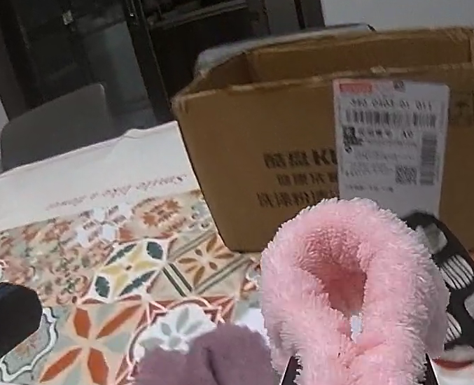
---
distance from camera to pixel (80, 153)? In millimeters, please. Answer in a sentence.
Pixel (80, 153) appears at a camera distance of 862 millimetres.
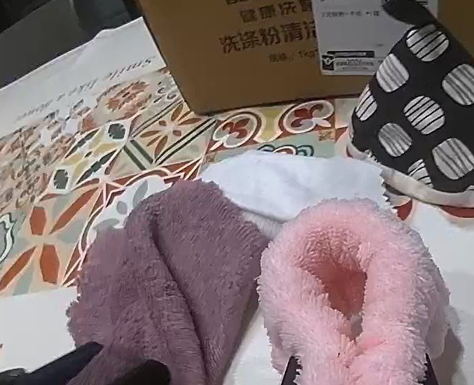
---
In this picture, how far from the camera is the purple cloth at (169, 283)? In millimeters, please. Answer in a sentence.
The range from the camera to the purple cloth at (169, 283) is 190 millimetres.
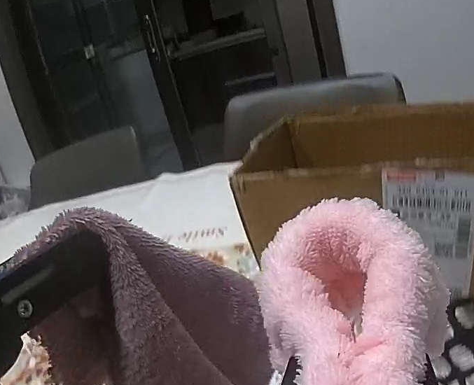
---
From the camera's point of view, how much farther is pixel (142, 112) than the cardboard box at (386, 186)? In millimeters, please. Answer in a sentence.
With the cardboard box at (386, 186) set to zero depth, pixel (142, 112) sits at 1606 millimetres.
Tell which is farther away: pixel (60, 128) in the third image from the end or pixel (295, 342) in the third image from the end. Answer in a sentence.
Of pixel (60, 128) in the third image from the end and pixel (295, 342) in the third image from the end, the one farther from the camera is pixel (60, 128) in the third image from the end.
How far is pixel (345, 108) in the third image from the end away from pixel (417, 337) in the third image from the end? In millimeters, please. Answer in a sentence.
Pixel (345, 108) in the third image from the end and pixel (417, 337) in the third image from the end sit about 202 millimetres from each other.
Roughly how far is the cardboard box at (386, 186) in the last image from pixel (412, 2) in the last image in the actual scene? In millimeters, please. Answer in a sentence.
The Euclidean distance from the cardboard box at (386, 186) in the last image to pixel (412, 2) in the last image measures 1258 millimetres.
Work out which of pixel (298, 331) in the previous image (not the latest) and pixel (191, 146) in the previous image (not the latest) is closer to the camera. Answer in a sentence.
Out of pixel (298, 331) in the previous image (not the latest) and pixel (191, 146) in the previous image (not the latest), closest to the camera is pixel (298, 331) in the previous image (not the latest).
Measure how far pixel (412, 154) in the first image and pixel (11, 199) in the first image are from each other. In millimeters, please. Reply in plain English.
Straight-line distance, pixel (412, 154) in the first image to pixel (11, 199) in the first image: 765 millimetres.
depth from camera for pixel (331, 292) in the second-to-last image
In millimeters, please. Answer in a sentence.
Relative to the camera, pixel (331, 292) in the second-to-last image sits at a depth of 117 millimetres.
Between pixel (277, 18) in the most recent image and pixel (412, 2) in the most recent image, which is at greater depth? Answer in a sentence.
Looking at pixel (277, 18) in the most recent image and pixel (412, 2) in the most recent image, the one further back is pixel (277, 18) in the most recent image.
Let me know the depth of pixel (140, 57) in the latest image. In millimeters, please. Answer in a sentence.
Pixel (140, 57) in the latest image sits 1778 millimetres from the camera.
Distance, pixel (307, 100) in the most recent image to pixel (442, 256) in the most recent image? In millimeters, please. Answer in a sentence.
A string stretched from pixel (307, 100) in the most recent image to pixel (442, 256) in the most recent image would measure 544 millimetres.
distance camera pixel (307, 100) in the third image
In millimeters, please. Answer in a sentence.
Pixel (307, 100) in the third image lies at roughly 799 millimetres from the camera.
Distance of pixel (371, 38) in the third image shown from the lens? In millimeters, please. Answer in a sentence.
Relative to the camera, pixel (371, 38) in the third image shown sits at a depth of 1376 millimetres.
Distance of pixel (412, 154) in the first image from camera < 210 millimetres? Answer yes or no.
no
